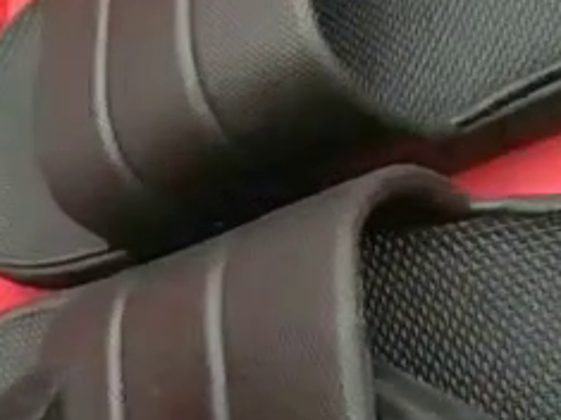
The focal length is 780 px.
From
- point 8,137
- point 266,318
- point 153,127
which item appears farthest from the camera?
point 8,137

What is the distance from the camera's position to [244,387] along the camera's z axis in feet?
0.384

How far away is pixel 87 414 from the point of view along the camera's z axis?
0.141 metres

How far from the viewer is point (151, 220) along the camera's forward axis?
16.2 cm

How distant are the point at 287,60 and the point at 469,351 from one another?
0.058m

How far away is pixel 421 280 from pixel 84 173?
0.072m

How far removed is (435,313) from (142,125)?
65 millimetres

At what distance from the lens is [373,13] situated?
0.559ft

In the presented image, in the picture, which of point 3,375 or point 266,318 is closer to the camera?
point 266,318

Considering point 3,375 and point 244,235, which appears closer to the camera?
point 244,235

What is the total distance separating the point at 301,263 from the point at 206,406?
0.028m

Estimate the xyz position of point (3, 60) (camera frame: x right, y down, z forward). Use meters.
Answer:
(-0.080, -0.044, 0.216)

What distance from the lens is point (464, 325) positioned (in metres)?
0.141

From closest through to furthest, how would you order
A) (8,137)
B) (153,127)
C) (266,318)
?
(266,318)
(153,127)
(8,137)

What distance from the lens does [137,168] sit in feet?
0.507

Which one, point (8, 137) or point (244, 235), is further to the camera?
point (8, 137)

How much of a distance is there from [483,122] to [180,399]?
7.7 cm

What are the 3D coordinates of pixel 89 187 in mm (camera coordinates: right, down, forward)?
(-41, -5, 163)

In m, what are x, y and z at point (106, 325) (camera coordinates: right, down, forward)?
(-0.034, 0.022, 0.145)

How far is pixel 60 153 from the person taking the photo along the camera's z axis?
0.166 metres

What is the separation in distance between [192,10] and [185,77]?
13 millimetres

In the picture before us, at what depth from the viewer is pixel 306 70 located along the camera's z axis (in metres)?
0.133

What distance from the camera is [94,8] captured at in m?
0.168
